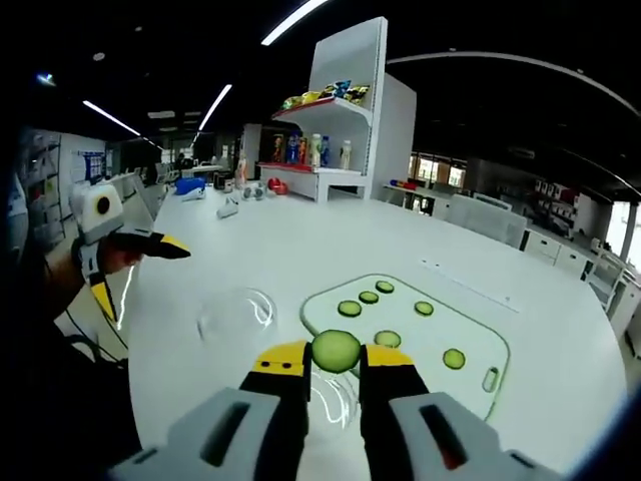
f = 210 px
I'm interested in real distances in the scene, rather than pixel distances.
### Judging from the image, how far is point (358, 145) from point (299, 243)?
88.4 centimeters

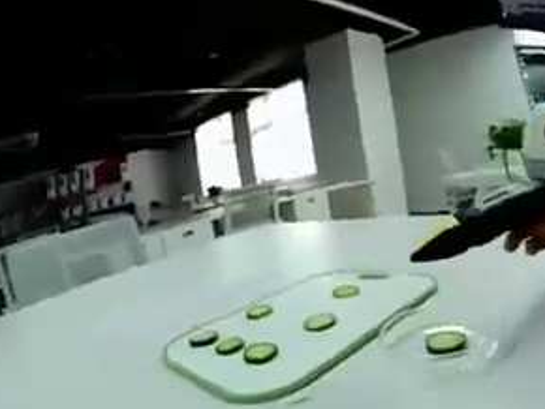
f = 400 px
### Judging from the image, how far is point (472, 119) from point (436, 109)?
52.1 centimeters

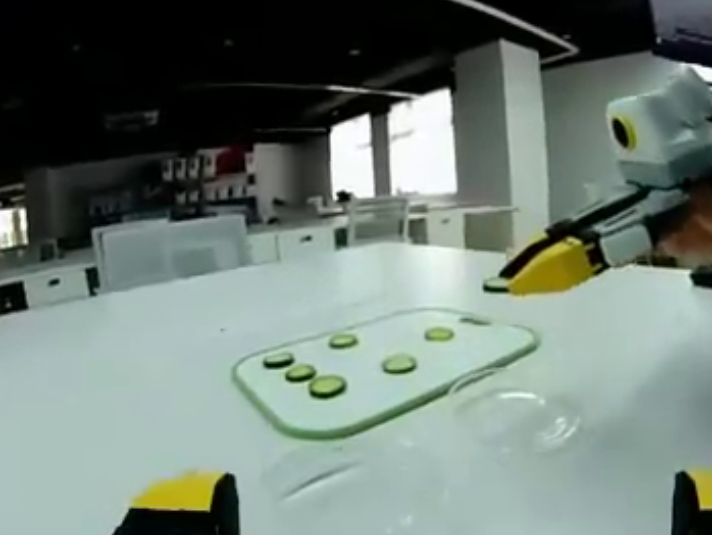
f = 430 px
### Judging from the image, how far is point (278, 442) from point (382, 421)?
8.0 centimeters

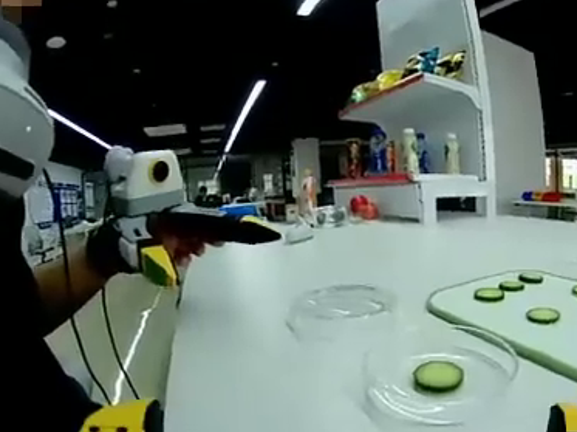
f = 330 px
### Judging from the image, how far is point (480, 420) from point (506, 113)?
328.9 centimeters

